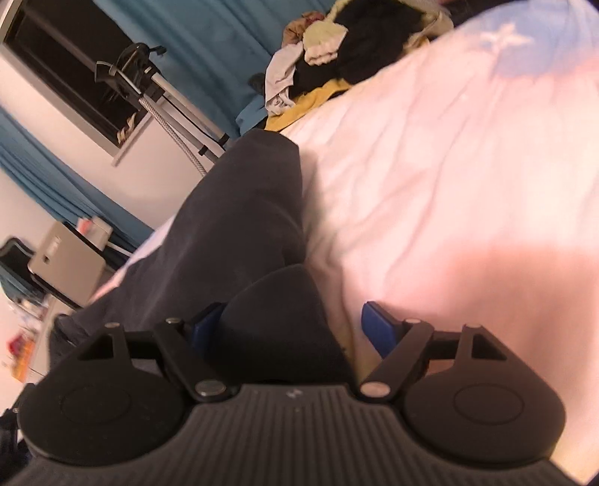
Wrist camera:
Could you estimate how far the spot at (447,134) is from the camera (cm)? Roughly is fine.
18 centimetres
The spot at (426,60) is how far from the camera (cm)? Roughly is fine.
24 centimetres
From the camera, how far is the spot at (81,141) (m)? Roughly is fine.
1.24 metres
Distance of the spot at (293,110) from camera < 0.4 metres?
no
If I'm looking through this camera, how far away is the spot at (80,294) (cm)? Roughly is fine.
95 centimetres
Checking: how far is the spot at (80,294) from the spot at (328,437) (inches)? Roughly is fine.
52 inches
